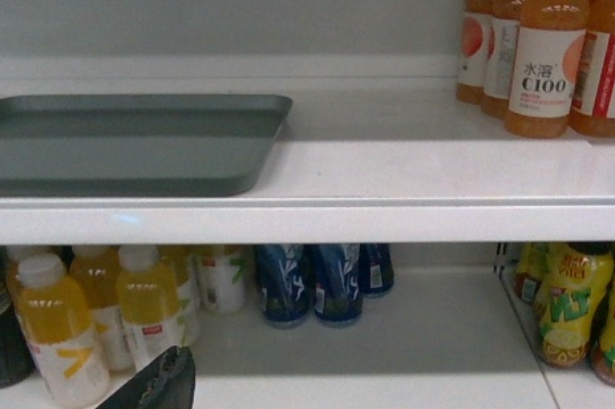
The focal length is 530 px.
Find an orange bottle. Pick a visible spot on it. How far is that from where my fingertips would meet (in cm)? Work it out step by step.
Where the fingertips would meet: pixel (404, 359), depth ~ 10.1 cm
Orange bottle: pixel (555, 9), depth ~ 49.2 cm
Forward = object depth - fingertip depth = 49.2 - 10.1 = 39.1 cm
Right of the fingertips ~ 17.7 cm
Down from the fingertips ~ -23.7 cm
Straight-line distance = sqrt(forward**2 + right**2 + down**2) = sqrt(39.1**2 + 17.7**2 + (-23.7)**2) = 49.0 cm
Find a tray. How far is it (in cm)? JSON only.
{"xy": [27, 129], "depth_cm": 56.2}
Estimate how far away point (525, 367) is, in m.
0.673
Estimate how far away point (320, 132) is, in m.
0.565
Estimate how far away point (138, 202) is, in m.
0.409
